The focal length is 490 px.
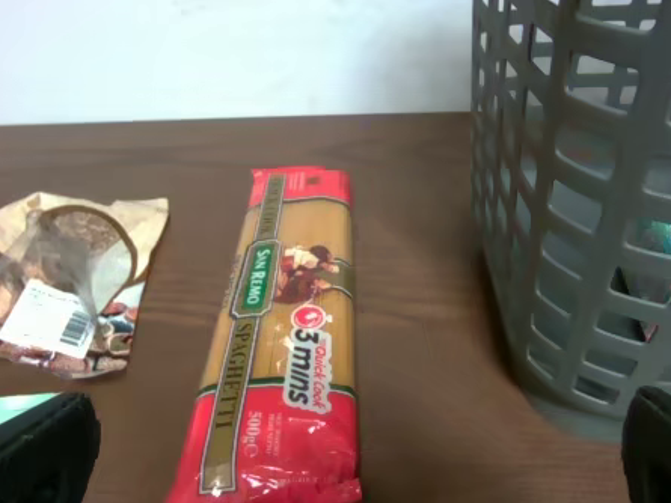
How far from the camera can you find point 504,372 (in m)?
0.295

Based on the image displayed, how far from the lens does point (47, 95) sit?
0.606m

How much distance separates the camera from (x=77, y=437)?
95 mm

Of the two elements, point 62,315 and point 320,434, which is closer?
point 320,434

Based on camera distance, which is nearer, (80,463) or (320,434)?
(80,463)

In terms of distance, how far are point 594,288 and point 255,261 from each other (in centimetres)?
21.6

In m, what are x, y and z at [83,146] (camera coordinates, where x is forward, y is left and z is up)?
(0.571, 0.297, 0.124)

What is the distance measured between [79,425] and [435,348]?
0.246 metres

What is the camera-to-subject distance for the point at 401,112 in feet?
1.980

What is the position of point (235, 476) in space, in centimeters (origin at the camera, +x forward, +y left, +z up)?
(22.0, 4.5, -10.2)

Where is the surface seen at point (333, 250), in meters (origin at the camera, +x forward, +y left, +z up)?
(0.346, 0.001, 0.001)

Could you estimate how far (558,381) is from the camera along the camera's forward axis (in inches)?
9.59

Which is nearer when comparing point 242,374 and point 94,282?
point 242,374

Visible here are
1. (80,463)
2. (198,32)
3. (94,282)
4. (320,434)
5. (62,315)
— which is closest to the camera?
(80,463)

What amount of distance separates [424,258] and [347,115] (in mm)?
289

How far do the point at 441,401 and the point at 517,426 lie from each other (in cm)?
4.3

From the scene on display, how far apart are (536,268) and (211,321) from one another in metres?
0.215

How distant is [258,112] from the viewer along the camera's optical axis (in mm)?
610

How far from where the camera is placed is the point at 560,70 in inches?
6.32

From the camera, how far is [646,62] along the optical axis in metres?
0.135

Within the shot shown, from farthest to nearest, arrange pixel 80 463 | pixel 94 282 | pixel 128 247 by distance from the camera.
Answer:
pixel 128 247
pixel 94 282
pixel 80 463

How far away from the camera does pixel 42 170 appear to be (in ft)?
1.731

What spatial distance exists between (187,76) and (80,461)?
1.852 ft
